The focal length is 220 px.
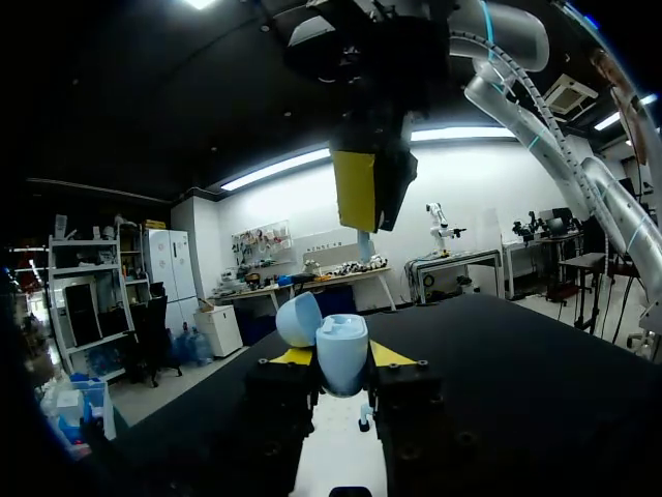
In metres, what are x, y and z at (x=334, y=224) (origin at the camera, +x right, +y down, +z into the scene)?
(-0.174, -0.539, 3.200)

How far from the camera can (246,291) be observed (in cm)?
295.8

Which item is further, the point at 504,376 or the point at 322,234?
the point at 322,234

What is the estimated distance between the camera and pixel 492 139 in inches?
105.76

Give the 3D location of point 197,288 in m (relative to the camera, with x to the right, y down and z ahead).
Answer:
(-2.444, 0.454, 2.954)

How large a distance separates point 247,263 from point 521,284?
4.561m

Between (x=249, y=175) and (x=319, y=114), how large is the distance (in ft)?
4.750

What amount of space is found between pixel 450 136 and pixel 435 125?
1.051 ft

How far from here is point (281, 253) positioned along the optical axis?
10.911 feet

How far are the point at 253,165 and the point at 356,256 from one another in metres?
2.181

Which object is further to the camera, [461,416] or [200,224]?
[200,224]

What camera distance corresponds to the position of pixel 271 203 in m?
3.399

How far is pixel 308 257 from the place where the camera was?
324.5 cm

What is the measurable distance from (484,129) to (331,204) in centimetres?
273.5

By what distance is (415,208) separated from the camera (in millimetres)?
2975

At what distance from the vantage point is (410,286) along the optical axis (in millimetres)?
2846

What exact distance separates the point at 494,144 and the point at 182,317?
573.3 centimetres

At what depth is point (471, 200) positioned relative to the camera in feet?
9.178

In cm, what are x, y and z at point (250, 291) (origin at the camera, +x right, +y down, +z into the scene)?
(-135.2, 43.6, 286.7)

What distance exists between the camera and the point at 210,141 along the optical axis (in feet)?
8.944

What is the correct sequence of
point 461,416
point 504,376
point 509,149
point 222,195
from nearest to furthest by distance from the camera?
point 461,416, point 504,376, point 509,149, point 222,195

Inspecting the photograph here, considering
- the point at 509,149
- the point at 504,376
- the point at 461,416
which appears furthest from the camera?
the point at 509,149

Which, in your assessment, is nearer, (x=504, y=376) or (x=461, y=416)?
(x=461, y=416)
